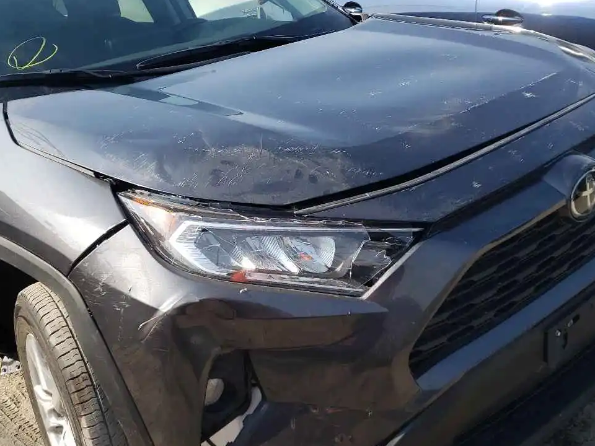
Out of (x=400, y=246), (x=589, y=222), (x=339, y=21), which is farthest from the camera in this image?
(x=339, y=21)

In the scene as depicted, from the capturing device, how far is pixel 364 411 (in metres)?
1.70

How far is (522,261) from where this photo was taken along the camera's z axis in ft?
6.26

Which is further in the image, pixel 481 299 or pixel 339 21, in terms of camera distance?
pixel 339 21

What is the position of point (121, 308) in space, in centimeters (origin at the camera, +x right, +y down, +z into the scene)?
(-39, 19, 178)

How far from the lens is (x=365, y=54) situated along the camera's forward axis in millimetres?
2567

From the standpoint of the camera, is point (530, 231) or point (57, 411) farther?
point (57, 411)

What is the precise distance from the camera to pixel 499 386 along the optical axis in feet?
6.20

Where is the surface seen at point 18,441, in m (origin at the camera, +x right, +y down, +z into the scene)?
(-1.04, 0.82, 2.93)

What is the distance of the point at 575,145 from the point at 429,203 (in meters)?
0.54

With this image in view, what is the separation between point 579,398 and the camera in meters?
2.09

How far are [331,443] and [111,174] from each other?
0.79 meters

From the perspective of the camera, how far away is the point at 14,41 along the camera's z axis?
2.67 m

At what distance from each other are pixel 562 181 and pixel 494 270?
297mm

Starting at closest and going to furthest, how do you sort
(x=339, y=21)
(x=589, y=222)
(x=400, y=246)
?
(x=400, y=246) < (x=589, y=222) < (x=339, y=21)

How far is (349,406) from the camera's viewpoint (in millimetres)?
1702

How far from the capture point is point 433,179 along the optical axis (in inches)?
71.7

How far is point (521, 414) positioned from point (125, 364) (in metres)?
0.97

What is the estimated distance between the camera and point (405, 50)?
8.48 ft

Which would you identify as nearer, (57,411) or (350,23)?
(57,411)

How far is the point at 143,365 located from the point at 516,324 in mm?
860

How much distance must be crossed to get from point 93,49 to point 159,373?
4.65 ft

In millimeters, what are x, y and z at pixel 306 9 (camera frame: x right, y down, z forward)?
(34, -858, 3283)
